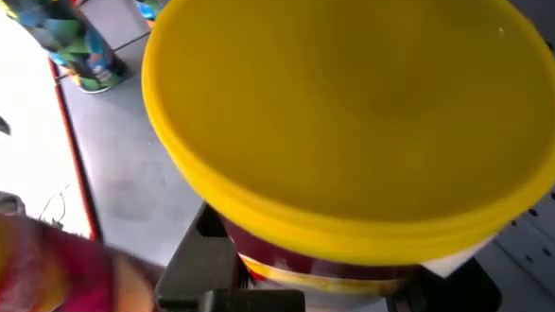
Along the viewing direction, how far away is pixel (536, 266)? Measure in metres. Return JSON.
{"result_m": 0.209}
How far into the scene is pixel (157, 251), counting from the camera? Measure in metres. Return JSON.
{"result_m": 0.287}
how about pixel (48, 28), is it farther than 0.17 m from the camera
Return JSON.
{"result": true}
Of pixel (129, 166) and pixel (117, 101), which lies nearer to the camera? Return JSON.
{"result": "pixel (129, 166)"}
